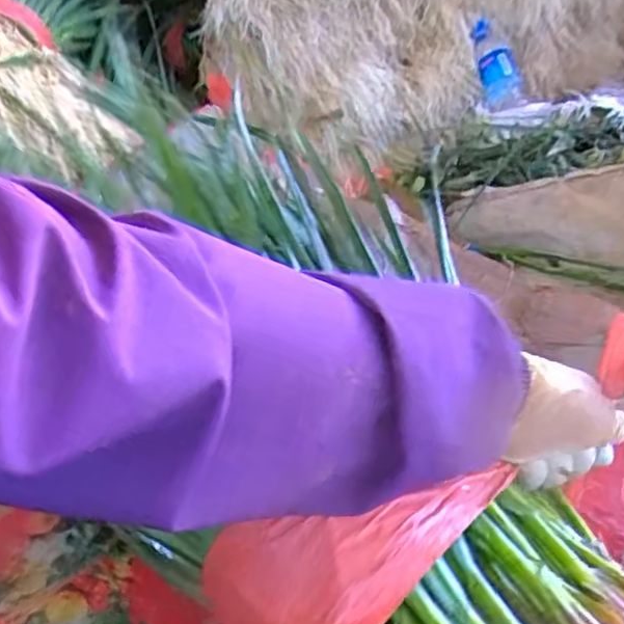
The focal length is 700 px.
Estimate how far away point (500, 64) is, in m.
1.00
